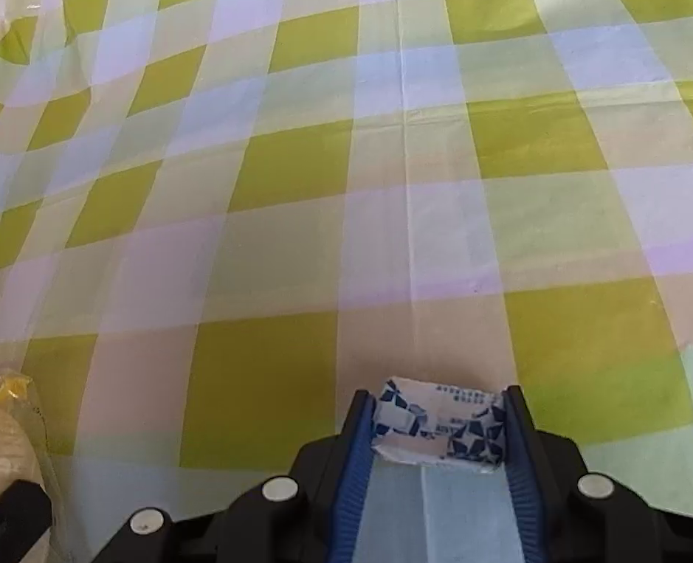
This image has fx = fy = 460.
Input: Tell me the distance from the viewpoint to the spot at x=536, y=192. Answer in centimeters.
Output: 16.6 centimeters.
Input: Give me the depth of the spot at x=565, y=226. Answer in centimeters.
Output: 15.4 centimeters.
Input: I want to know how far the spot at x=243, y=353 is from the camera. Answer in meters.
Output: 0.157 meters.
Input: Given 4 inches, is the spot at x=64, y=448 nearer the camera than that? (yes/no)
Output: No.
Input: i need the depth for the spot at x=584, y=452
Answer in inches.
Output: 4.3 inches.
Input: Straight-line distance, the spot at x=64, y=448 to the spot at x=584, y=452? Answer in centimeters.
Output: 19.4 centimeters.
